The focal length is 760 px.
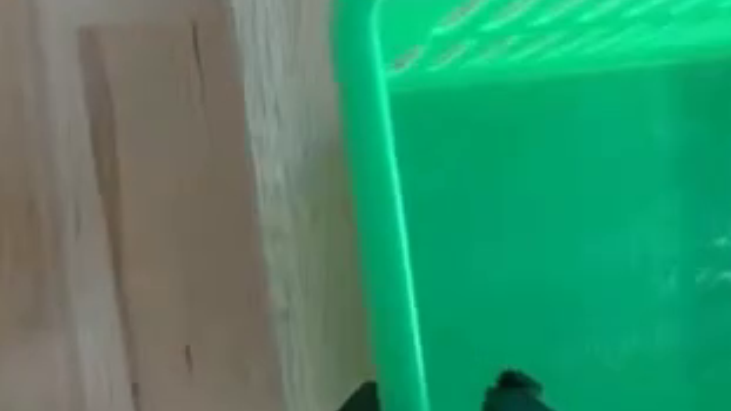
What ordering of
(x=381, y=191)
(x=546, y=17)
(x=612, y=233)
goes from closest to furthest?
1. (x=381, y=191)
2. (x=546, y=17)
3. (x=612, y=233)

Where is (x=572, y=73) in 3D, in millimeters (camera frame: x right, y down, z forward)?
(49, -31, 184)

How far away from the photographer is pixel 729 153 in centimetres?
19.5

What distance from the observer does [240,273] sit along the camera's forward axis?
17.6 centimetres

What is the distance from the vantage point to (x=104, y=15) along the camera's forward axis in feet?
0.54

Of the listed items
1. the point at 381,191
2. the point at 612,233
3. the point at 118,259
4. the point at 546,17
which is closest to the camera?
the point at 381,191

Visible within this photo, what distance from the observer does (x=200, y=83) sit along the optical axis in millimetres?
170

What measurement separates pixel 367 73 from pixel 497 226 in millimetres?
107

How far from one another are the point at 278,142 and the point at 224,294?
3.7 cm

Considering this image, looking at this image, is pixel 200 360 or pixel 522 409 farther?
pixel 200 360

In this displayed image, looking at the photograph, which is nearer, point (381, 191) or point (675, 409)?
point (381, 191)

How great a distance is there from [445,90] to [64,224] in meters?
0.09

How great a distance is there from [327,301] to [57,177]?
6.6cm

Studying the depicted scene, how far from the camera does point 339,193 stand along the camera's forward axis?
181 millimetres

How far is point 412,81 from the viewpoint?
0.567ft

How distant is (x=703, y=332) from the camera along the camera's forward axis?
19.8 cm

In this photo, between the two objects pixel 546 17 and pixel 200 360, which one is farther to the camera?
pixel 200 360

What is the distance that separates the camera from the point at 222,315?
6.92 inches

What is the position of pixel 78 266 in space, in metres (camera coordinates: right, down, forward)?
(-0.063, 0.014, 0.166)

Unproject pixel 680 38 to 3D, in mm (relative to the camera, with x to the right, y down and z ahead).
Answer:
(74, -39, 183)

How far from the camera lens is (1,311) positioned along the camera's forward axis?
163mm

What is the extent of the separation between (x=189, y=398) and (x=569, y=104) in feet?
0.37
